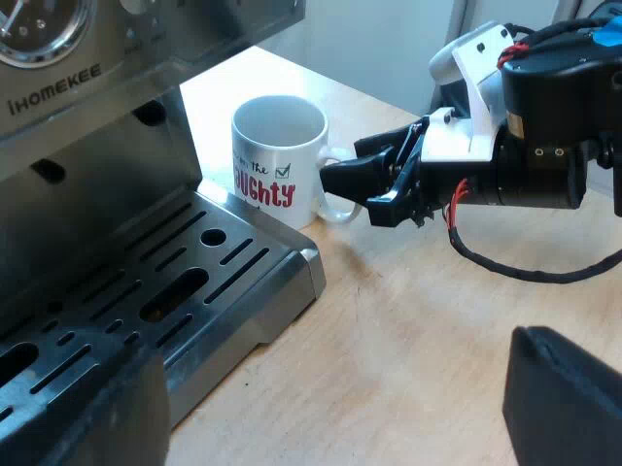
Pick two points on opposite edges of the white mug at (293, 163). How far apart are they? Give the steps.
Real span ≈ 11.5 cm
Opposite edges: (285, 95), (301, 227)
Apparent span = √((301 - 285)² + (227 - 95)²) = 133 px
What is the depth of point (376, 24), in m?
1.34
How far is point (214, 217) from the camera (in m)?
0.45
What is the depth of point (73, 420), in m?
0.09
